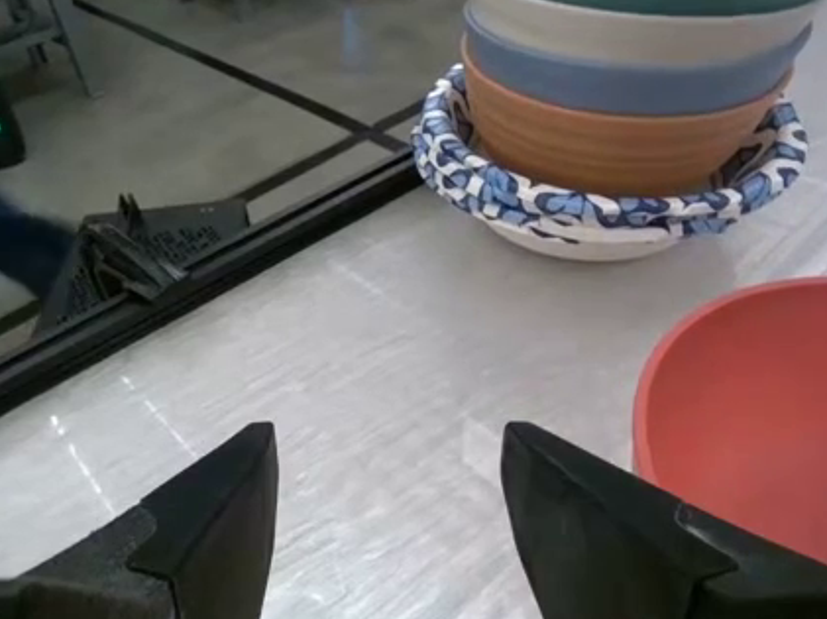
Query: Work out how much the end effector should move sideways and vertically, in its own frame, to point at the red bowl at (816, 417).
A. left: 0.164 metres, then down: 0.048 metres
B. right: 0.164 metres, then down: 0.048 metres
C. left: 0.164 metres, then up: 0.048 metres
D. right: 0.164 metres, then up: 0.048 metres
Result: B. right: 0.164 metres, then down: 0.048 metres
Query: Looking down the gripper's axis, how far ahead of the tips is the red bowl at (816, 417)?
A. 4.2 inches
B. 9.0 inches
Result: A. 4.2 inches
